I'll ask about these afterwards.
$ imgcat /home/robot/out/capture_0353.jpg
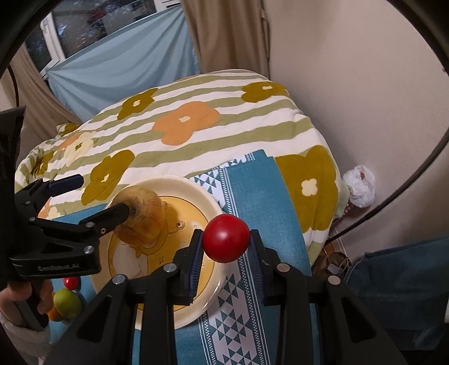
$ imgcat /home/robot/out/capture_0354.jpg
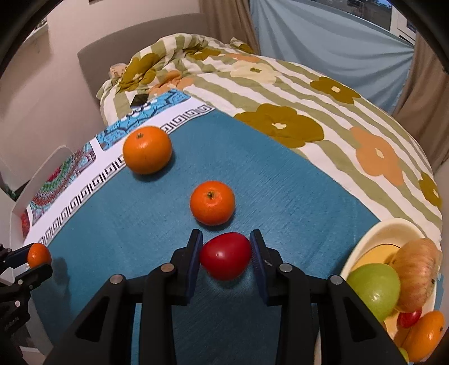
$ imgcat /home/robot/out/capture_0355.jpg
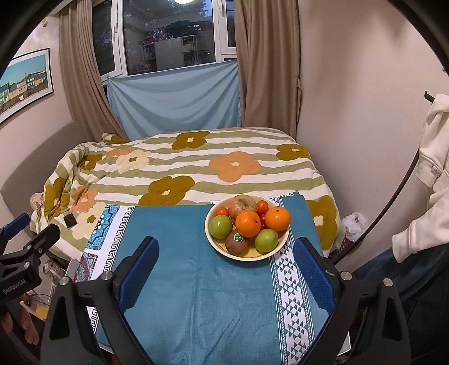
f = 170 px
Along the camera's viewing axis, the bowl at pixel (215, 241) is 37.8 centimetres out.
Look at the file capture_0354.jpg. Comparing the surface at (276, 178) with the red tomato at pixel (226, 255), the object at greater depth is the surface at (276, 178).
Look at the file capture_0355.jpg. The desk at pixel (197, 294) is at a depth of 30.3 centimetres.
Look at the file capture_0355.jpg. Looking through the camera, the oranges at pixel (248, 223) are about 34.3 centimetres away.
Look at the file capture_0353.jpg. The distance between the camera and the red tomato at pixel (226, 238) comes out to 10.2 centimetres.
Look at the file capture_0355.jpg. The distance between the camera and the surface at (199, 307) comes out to 28.1 centimetres.
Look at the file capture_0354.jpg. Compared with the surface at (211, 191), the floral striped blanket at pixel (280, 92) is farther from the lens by 50.3 centimetres.
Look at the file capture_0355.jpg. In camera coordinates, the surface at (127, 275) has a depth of 6.9 centimetres.
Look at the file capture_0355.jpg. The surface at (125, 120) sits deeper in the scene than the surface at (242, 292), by 114.2 centimetres.
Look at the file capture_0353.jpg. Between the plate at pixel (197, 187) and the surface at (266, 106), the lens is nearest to the plate at pixel (197, 187).
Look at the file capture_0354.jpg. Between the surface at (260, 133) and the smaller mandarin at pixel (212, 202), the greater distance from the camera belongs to the surface at (260, 133).
